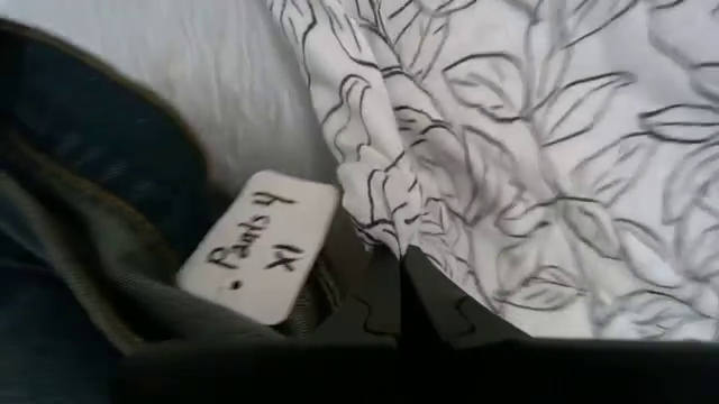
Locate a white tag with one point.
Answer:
(258, 253)

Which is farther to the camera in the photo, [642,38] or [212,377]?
[642,38]

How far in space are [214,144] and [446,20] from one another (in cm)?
13.2

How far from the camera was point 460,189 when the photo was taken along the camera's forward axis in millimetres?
185

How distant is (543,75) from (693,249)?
123 millimetres

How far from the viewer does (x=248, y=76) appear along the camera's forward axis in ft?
0.60

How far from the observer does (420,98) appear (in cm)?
17.6

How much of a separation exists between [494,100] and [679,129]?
9.5 cm

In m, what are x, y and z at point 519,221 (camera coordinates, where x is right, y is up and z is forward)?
(0.082, -0.009, 0.187)

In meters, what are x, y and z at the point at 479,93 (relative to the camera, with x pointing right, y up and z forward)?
(0.059, 0.054, 0.180)

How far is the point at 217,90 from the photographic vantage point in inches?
7.27

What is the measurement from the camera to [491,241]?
0.19m

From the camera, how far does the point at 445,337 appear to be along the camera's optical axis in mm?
60

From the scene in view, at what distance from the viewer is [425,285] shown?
0.259 ft

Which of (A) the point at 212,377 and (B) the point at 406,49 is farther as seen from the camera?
(B) the point at 406,49

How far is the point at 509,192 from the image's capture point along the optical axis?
0.18 m

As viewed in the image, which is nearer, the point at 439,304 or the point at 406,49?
the point at 439,304

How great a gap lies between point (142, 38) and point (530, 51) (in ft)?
0.64
